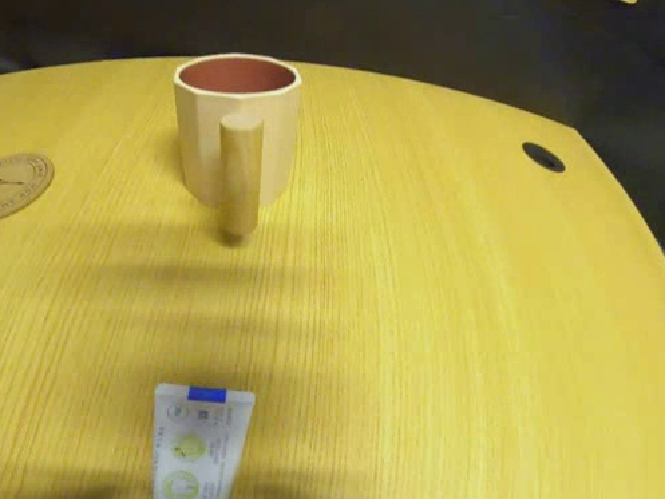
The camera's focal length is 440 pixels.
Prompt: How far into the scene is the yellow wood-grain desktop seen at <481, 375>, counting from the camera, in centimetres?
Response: 23.7 cm, roughly.

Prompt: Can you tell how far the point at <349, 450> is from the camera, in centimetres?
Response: Its depth is about 19.0 cm.

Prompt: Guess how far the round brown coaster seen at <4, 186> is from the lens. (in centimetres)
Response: Around 27.7 cm.

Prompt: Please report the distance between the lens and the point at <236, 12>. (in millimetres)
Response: I'd say 432 mm.

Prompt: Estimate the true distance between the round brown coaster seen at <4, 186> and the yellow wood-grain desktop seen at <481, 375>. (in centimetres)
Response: Approximately 38.5 cm.

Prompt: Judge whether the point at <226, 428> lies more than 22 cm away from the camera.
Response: no

